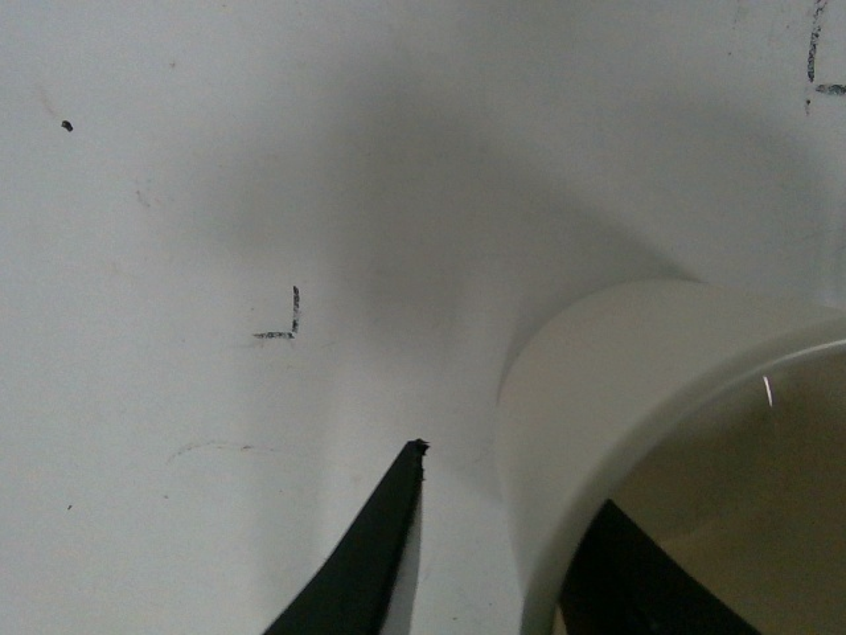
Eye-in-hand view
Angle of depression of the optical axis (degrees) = 83
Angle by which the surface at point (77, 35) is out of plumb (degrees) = 90
